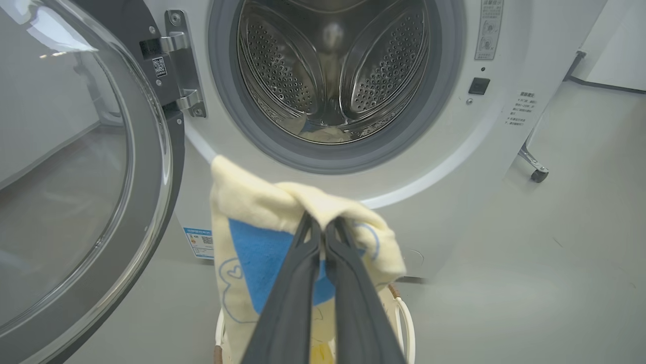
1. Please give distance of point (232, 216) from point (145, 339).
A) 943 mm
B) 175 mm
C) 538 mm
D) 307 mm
C
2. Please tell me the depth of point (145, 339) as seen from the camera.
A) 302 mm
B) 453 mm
B
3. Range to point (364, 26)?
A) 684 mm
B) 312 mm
B
